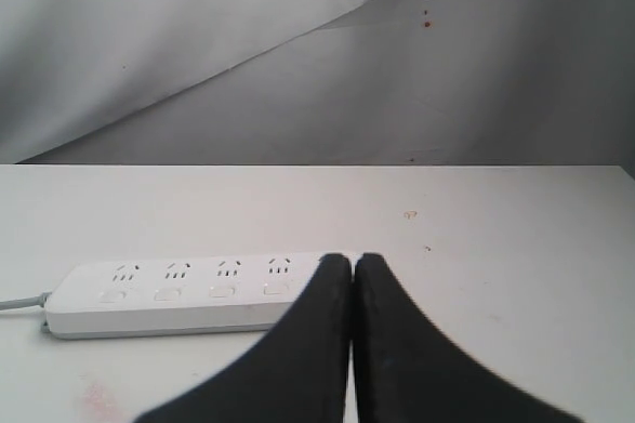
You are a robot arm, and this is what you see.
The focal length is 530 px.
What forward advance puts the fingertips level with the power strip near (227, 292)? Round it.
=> 25 cm from the fingertips.
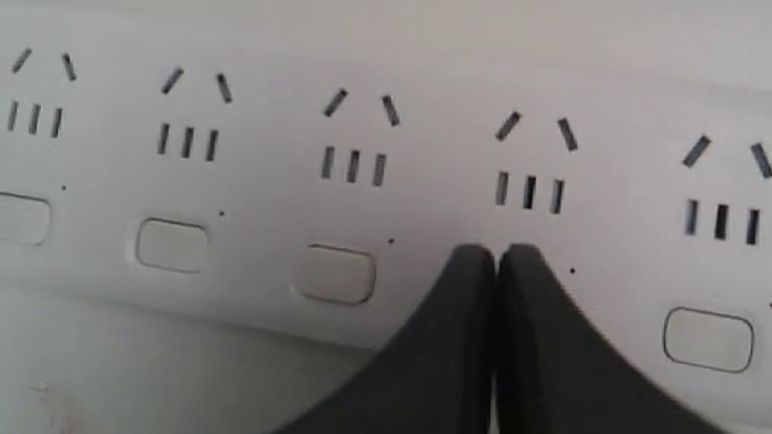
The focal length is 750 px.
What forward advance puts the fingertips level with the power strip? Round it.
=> 6 cm from the fingertips.
